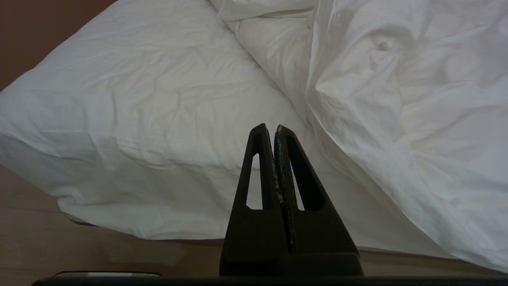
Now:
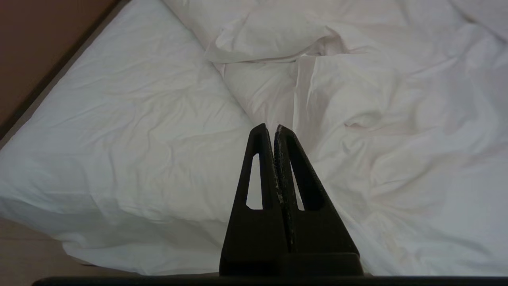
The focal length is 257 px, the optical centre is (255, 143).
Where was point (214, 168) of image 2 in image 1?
[223, 112]
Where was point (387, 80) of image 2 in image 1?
[418, 10]
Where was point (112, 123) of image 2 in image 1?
[118, 69]
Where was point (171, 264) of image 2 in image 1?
[170, 227]
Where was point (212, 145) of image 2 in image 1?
[221, 92]
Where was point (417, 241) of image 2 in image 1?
[452, 188]
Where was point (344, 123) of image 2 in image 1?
[372, 34]
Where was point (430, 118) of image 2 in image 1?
[461, 73]
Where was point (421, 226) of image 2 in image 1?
[457, 170]
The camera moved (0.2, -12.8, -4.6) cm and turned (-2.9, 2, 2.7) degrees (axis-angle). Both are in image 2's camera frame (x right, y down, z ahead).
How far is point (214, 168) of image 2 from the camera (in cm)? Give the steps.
In image 1: (223, 112)
Lens distortion: small
Corrected for the turn = (223, 112) rotated by (2.9, -2, -2.7) degrees = (212, 100)
Disparity in y = 100 - 168 = -68 px
Pixels from centre = 100 - 143 = -43 px
Depth = (focal length × move down - pixels from centre × move ahead) / disparity = (257 × (-12.8) - (-43) × (-4.6)) / (-68) = (-3289.6 - 197.8) / (-68) = -3487.4 / (-68) = 51.3 cm
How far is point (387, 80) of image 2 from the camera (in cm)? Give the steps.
In image 1: (418, 10)
Lens distortion: small
Corrected for the turn = (418, 10) rotated by (2.9, -2, -2.7) degrees = (403, -11)
Disparity in y = -11 - 80 = -91 px
Pixels from centre = -11 - 143 = -154 px
Depth = (focal length × move down - pixels from centre × move ahead) / disparity = (257 × (-12.8) - (-154) × (-4.6)) / (-91) = (-3289.6 - 708.4) / (-91) = -3998 / (-91) = 43.9 cm
